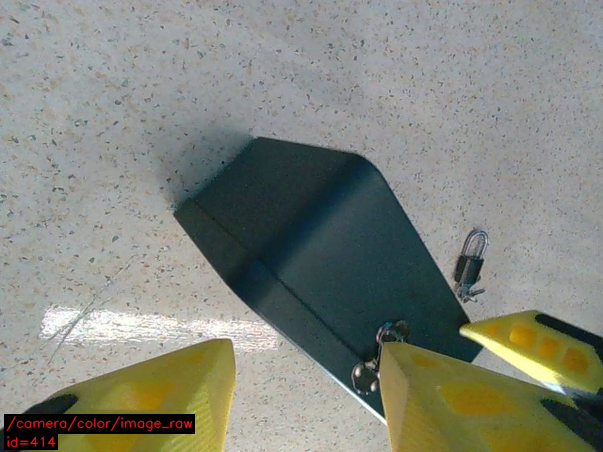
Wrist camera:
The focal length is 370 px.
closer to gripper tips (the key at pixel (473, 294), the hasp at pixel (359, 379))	the hasp
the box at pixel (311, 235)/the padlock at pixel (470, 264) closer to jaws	the box
